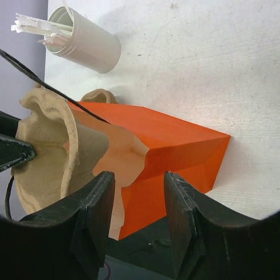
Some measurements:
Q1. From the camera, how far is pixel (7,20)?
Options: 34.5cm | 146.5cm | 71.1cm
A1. 71.1cm

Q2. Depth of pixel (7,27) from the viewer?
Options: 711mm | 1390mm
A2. 711mm

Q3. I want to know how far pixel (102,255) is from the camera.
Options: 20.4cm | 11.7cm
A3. 11.7cm

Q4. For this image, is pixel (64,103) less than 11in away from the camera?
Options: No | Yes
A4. Yes

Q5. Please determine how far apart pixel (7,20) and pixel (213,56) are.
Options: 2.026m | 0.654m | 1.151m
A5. 0.654m

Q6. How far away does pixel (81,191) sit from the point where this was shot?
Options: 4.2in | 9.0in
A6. 4.2in

